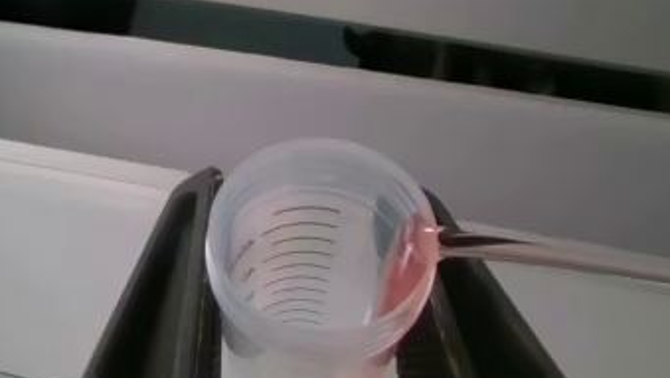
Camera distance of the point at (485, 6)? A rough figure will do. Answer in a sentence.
From the lens, the point at (485, 6) is about 143 centimeters away.
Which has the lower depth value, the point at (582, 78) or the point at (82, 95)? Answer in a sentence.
Comparing how far the point at (582, 78) and the point at (82, 95) are from the camera, the nearer is the point at (82, 95).
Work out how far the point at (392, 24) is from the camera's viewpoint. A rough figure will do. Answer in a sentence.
Along the camera's viewing axis, the point at (392, 24) is 142 centimeters out.
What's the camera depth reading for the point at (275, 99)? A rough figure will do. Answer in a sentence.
The point at (275, 99) sits 103 centimeters from the camera.
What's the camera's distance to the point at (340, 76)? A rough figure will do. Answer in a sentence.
The point at (340, 76) lies at roughly 102 centimeters from the camera.
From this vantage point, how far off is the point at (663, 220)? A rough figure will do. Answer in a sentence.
The camera sees the point at (663, 220) at a depth of 104 centimeters.
